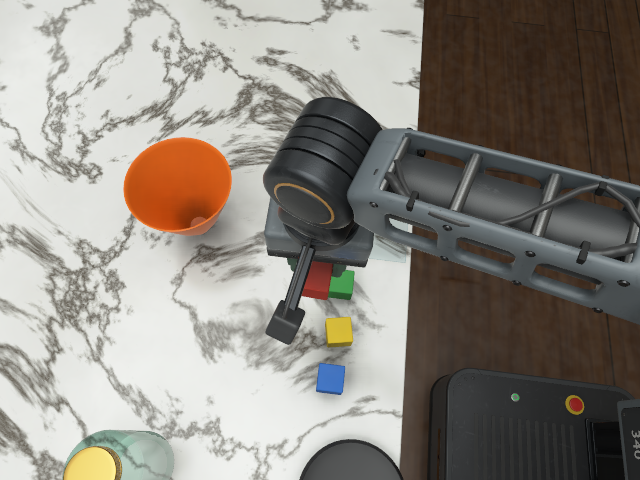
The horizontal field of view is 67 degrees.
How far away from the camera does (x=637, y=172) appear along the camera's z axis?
181.1 cm

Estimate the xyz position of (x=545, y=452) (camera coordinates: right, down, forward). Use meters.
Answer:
(0.561, 0.529, 1.200)

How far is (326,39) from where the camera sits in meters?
0.870

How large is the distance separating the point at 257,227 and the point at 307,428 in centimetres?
29.3

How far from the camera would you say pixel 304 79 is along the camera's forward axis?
83.4 cm

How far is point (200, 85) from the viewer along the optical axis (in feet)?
2.702

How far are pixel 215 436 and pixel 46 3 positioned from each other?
0.822 m

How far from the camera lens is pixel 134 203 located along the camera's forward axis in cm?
60.6

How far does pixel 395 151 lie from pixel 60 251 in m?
0.588

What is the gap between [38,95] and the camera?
2.647ft

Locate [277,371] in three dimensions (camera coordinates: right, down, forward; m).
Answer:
(-0.057, 0.177, 0.648)

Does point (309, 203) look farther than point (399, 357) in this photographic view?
No

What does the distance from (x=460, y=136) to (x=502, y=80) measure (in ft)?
1.113

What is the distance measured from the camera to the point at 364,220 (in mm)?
325

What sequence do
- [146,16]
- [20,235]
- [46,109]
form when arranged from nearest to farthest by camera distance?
[20,235] < [46,109] < [146,16]

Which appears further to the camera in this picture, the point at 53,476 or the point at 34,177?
the point at 34,177

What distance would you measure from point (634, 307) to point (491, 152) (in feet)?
0.383

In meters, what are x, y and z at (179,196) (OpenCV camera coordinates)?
(-0.202, -0.062, 0.692)

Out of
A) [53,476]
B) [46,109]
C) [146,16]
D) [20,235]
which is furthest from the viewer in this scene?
[146,16]

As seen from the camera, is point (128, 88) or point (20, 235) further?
point (128, 88)

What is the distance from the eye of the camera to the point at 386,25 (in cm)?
88.6

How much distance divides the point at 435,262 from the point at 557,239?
1408 millimetres

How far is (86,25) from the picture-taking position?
867mm
